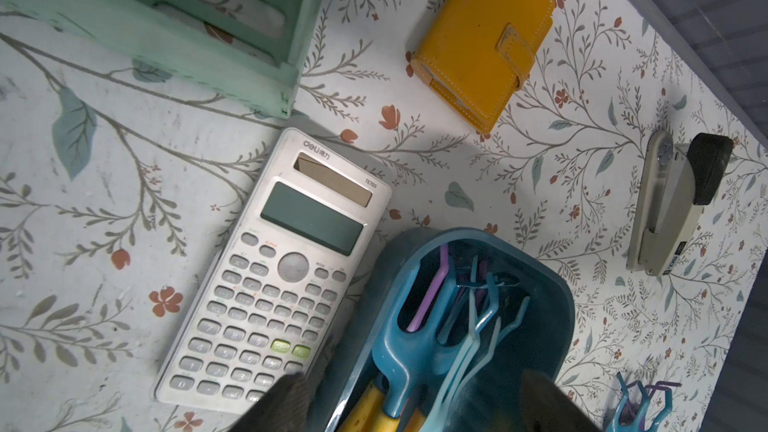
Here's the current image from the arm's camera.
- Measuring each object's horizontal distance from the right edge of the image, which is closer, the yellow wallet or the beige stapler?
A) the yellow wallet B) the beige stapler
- B
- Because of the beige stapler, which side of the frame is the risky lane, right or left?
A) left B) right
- B
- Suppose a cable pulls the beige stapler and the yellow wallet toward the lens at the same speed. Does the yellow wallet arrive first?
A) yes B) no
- A
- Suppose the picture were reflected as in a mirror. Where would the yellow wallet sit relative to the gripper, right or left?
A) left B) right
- A
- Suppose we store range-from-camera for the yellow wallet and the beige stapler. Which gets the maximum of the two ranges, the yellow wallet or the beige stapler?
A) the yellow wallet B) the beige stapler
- B
